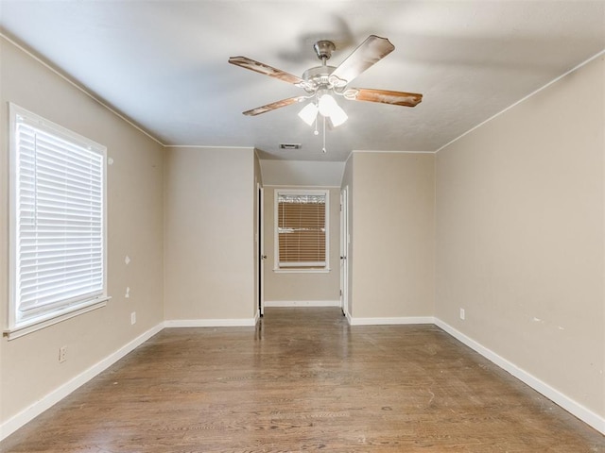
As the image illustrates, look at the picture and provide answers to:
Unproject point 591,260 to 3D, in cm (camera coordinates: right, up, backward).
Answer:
(187, -22, -199)

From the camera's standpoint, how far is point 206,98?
101 inches

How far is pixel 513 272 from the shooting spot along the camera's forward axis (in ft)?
8.95

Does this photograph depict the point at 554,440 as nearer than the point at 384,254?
Yes

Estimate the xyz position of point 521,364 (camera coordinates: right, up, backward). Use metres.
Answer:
(1.87, -1.18, -2.62)

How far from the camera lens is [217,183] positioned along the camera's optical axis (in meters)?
4.11

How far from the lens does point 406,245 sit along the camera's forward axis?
14.0 ft

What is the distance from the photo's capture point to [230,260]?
162 inches

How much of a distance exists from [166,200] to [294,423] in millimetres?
3157

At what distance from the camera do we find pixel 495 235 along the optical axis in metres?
2.97

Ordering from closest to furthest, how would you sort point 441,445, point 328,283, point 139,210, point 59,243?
1. point 441,445
2. point 59,243
3. point 139,210
4. point 328,283

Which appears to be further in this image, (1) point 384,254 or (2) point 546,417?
(1) point 384,254

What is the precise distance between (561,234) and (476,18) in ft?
5.31

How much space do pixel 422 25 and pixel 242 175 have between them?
2.87 meters

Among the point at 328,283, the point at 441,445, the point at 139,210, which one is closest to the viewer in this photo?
the point at 441,445

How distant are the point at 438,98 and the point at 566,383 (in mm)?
2342

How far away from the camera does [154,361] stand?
3.01 metres

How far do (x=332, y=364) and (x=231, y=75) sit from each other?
8.62 feet

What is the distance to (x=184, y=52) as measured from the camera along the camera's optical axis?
1.92 meters

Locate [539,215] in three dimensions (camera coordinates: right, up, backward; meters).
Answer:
(1.88, 0.09, -2.44)

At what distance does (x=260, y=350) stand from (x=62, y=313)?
5.90 feet

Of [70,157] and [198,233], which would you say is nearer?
[70,157]

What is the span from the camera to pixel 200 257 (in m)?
4.10
